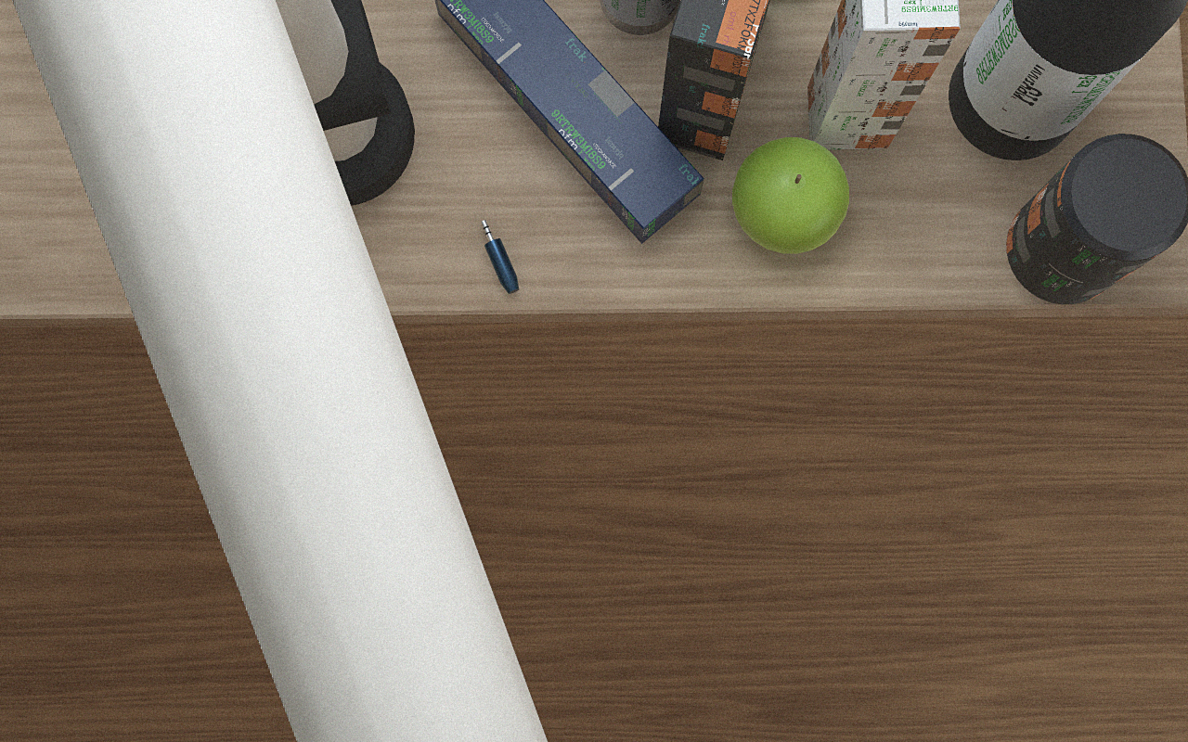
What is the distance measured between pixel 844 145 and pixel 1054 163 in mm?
124

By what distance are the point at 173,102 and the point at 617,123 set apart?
624 mm

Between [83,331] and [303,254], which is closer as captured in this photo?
[303,254]

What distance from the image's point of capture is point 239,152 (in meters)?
0.325

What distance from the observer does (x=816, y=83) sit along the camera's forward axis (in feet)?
3.066

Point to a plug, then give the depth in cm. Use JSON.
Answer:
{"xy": [500, 261], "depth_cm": 94.6}

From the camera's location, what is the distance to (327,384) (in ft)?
1.083

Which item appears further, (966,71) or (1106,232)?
(966,71)

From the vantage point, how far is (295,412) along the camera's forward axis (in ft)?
1.076

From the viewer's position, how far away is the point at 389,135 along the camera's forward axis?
93.2 centimetres

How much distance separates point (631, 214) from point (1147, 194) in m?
0.271

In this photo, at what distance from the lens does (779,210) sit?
2.966ft

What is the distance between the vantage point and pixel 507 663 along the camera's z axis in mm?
352

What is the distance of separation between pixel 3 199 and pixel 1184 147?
0.684 metres

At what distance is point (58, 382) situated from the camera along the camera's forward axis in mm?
1850

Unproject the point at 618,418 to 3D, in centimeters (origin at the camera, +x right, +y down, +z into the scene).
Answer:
(2.7, 5.3, 184.4)

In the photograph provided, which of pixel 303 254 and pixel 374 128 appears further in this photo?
pixel 374 128

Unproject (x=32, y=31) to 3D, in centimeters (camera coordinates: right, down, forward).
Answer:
(-11.1, -6.7, 32.9)
